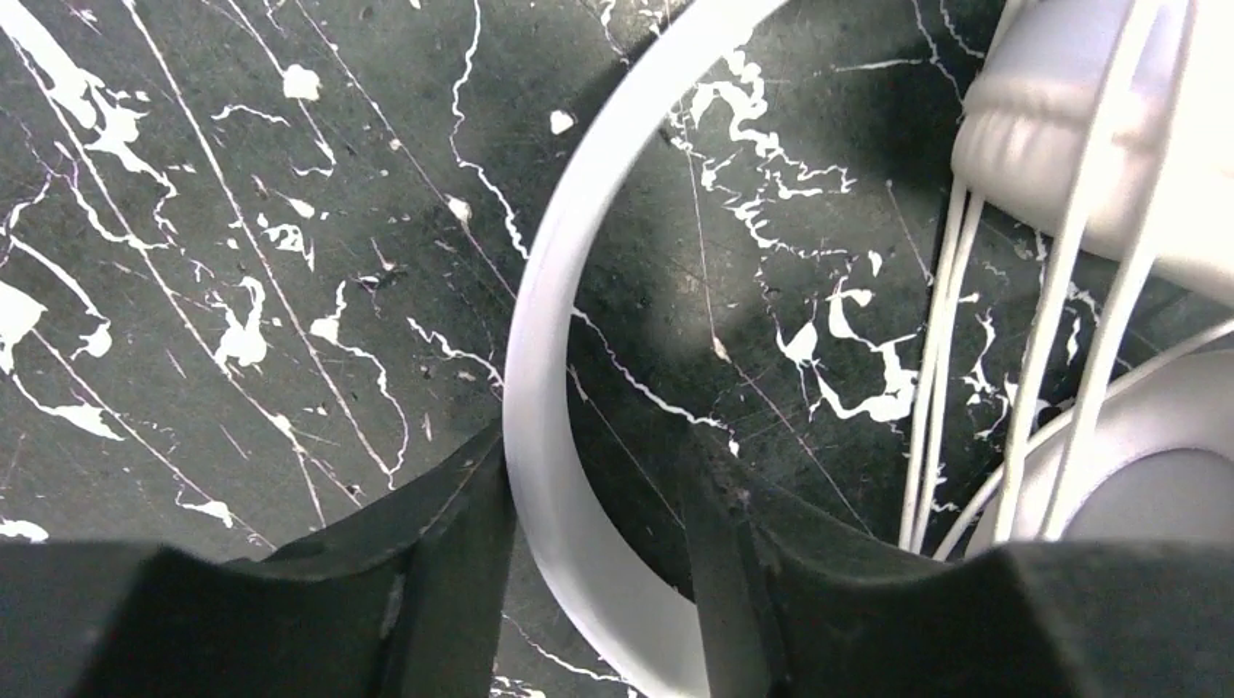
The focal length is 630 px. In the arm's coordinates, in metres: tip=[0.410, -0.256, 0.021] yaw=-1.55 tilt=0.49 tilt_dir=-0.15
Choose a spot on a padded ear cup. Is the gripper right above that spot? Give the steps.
Padded ear cup: at (1031, 95)
Spot straight below the gripper: (595, 425)
Offset right in the image ≈ 0.072 m
Offset up in the image ≈ 0.075 m
Image right, in the arm's axes = (cos(yaw), sin(yaw)) = (cos(-1.55), sin(-1.55)) = (0.021, -1.000)
Image up, in the arm's axes = (-sin(yaw), cos(yaw)) = (1.000, 0.021)
Move = offset right × image right + offset up × image up = 0.072 × (0.021, -1.000) + 0.075 × (1.000, 0.021) = (0.077, -0.070) m
Target = tip + move = (0.410, -0.256) + (0.077, -0.070) = (0.487, -0.326) m
Distance to move = √(0.077² + (-0.070)²) = 0.104 m
Lined up (within 0.02 m)? 0.104 ≥ 0.02, so no
